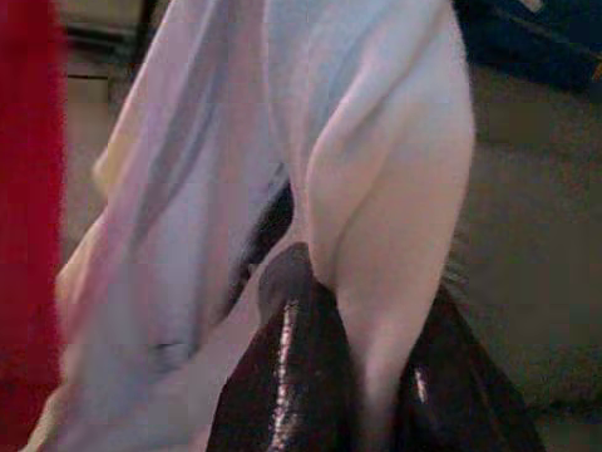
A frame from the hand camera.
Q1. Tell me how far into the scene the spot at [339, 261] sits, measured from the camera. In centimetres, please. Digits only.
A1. 6.7

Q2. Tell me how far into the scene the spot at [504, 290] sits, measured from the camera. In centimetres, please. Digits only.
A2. 39.2

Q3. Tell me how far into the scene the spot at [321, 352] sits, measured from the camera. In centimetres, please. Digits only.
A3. 6.0

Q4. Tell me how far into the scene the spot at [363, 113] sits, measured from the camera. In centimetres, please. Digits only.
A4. 6.1

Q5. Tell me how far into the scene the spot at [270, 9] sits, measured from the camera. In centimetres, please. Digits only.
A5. 7.0

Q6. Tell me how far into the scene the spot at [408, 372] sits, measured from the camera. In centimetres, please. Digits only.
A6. 6.0

